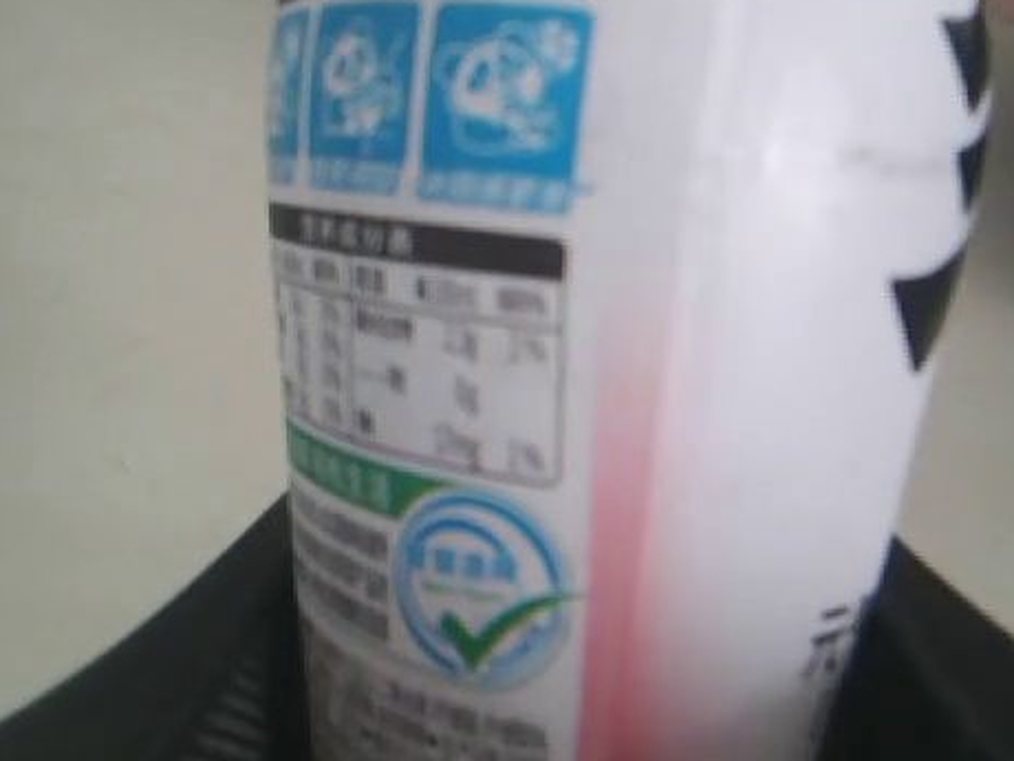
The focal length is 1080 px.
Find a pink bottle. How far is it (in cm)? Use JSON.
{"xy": [607, 305], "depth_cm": 7.3}
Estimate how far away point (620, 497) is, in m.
0.075
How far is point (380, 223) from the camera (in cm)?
7.8
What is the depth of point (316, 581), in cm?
8.9
